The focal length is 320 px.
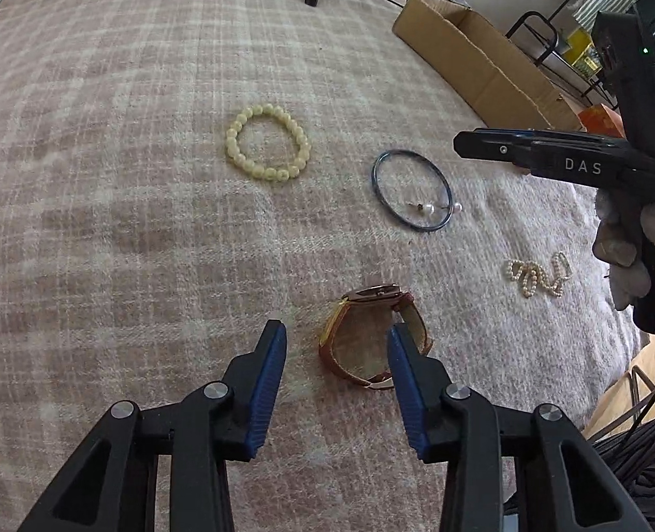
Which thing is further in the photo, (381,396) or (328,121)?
(328,121)

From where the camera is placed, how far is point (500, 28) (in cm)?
151.7

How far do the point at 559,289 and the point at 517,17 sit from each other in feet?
7.705

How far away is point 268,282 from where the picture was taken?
0.167 metres

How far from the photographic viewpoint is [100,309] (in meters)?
0.131

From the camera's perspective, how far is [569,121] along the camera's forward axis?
1.046ft

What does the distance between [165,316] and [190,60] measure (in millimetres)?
197

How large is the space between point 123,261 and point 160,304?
3.1 cm

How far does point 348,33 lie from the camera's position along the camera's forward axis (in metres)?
0.279

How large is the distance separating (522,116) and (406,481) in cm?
33.1

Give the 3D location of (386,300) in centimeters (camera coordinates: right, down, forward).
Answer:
(3.2, 1.9, 17.2)

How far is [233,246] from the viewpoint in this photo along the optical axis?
0.167 m

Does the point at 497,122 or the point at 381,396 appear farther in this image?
the point at 497,122

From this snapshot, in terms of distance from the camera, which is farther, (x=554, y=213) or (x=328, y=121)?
(x=554, y=213)

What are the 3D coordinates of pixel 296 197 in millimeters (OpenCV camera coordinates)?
(-19, -41, 190)

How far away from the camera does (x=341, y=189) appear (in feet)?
0.661

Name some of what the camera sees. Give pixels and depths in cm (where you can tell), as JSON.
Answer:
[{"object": "small pearl strand", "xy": [537, 274]}, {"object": "brown watch", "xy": [375, 336], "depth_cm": 17.8}, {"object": "yellow bead bracelet", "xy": [267, 141]}]

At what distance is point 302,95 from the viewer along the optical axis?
22.0cm
